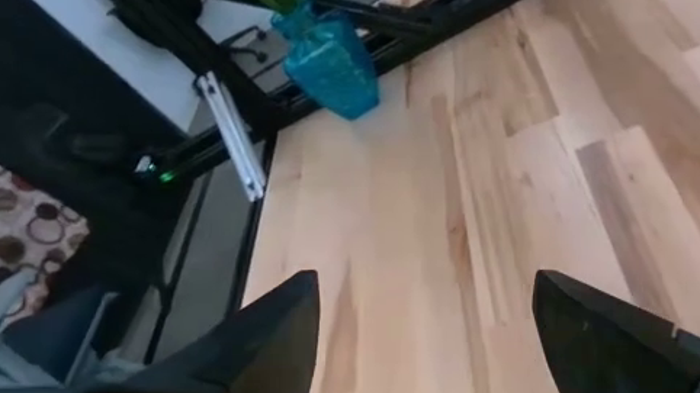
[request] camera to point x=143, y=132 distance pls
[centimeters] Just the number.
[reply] 261.2
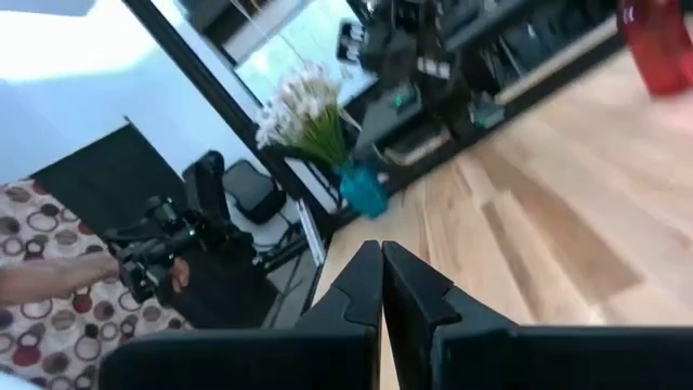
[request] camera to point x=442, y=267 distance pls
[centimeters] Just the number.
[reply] 44.4
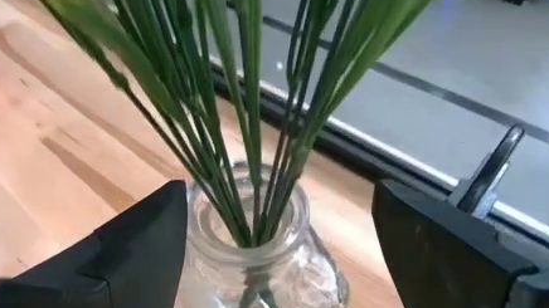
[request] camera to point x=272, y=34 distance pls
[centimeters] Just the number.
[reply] 207.6
